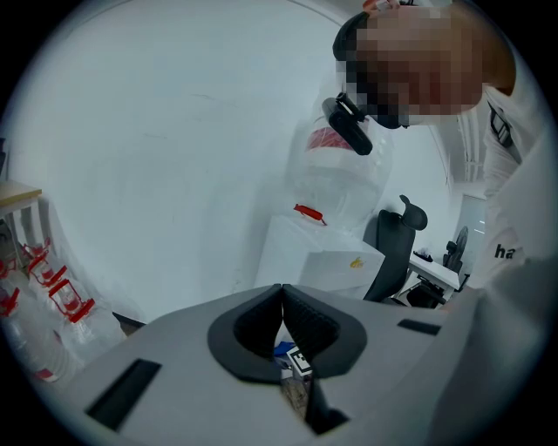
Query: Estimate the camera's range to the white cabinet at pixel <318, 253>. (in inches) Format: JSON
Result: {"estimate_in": 9}
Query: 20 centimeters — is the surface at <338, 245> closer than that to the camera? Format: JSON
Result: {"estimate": false}
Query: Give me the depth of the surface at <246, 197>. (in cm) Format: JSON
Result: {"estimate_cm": 42}
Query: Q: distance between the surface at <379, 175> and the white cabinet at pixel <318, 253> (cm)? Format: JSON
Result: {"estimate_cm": 25}
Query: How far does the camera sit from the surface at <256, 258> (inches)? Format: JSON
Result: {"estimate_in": 19}
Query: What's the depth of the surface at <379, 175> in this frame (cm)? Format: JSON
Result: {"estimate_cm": 26}
